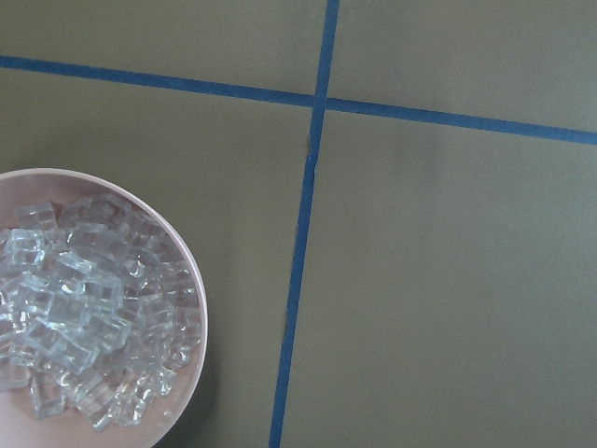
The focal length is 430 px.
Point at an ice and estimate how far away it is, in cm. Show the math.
Location: (38, 217)
Opposite edges: (33, 204), (37, 228)
Size in pixels = √((37 − 33)² + (228 − 204)²) = 24 px
Actual size ≈ 1.8 cm
Depth = focal length × actual size ÷ size in pixels = 430 × 1.8 ÷ 24 = 32.2 cm
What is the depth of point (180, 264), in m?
0.314
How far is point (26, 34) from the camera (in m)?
0.361
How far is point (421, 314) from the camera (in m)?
0.372
